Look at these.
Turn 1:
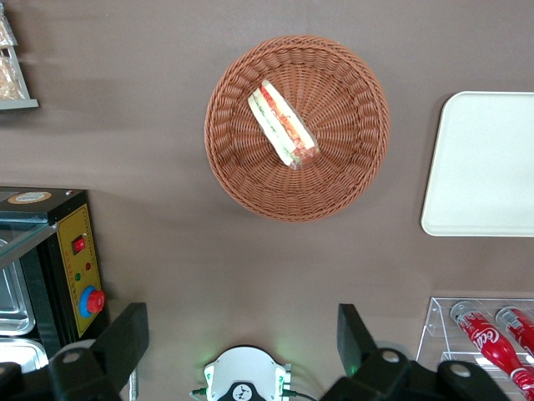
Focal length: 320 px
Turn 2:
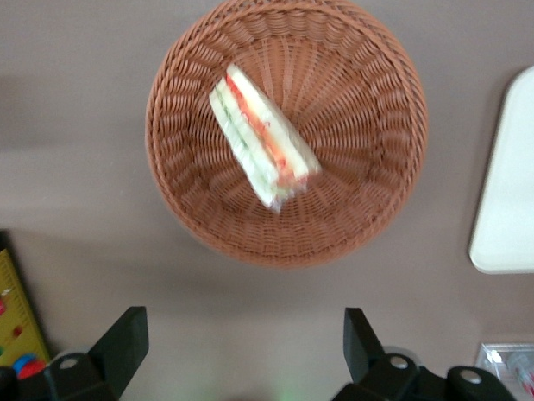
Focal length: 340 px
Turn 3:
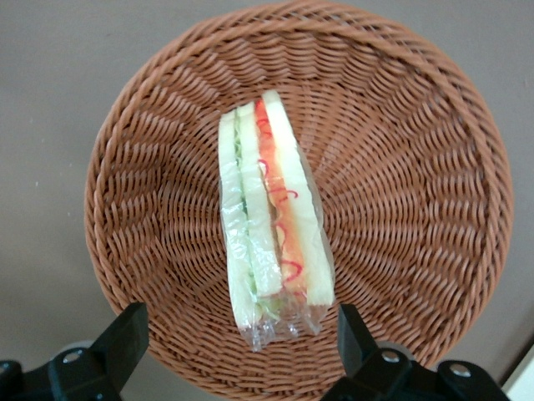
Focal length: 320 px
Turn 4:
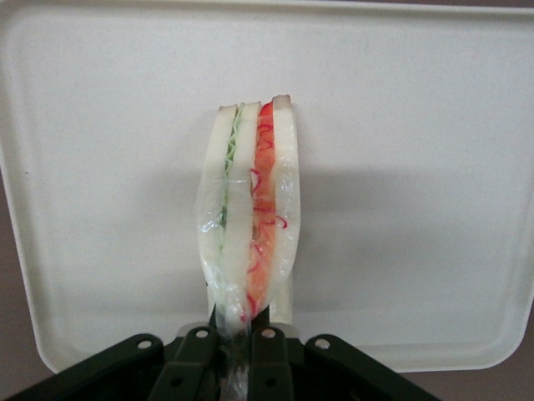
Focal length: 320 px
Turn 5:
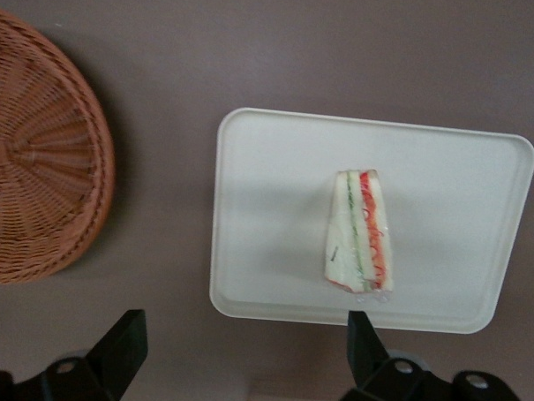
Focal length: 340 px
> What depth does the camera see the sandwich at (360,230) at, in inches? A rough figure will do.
~15 inches
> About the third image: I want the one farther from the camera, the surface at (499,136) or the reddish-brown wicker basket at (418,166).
The reddish-brown wicker basket at (418,166)
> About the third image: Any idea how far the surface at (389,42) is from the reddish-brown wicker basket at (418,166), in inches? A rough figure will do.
~4 inches
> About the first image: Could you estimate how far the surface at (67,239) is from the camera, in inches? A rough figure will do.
~21 inches
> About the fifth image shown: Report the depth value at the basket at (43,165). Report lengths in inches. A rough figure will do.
~16 inches
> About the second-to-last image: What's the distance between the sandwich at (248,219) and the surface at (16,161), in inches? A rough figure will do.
~7 inches
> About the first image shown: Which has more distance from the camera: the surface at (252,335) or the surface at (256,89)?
The surface at (252,335)
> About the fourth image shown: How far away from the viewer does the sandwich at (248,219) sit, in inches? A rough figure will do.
~5 inches
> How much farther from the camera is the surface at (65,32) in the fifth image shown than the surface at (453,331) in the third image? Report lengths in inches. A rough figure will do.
6 inches
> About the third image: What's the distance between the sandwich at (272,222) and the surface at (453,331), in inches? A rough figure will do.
~7 inches
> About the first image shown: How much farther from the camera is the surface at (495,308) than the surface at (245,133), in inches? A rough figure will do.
~5 inches
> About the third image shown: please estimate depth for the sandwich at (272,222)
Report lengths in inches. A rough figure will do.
~7 inches
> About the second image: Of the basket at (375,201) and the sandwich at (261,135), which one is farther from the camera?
The basket
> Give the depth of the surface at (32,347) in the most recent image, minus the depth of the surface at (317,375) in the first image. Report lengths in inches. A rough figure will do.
-12 inches
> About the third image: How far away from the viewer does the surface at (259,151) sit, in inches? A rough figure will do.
~8 inches
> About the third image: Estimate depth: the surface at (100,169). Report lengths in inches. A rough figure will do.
~9 inches
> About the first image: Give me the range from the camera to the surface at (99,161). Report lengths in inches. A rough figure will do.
~23 inches
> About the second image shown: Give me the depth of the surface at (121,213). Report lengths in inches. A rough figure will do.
~18 inches
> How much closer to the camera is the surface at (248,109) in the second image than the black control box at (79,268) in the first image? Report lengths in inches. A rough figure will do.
10 inches
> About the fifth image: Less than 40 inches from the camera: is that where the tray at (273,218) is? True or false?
True
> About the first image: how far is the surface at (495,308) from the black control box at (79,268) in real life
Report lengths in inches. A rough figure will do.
~33 inches
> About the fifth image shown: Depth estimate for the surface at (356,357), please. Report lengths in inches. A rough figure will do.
~5 inches
